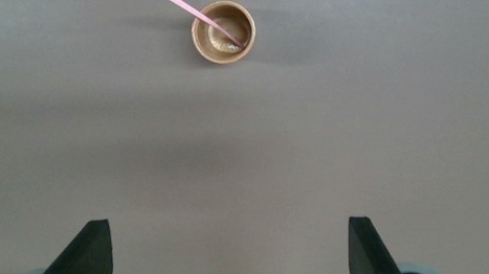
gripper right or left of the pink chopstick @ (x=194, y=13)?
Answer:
right
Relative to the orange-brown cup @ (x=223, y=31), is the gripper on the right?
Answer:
yes
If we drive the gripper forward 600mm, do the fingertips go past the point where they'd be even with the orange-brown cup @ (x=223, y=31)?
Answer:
yes
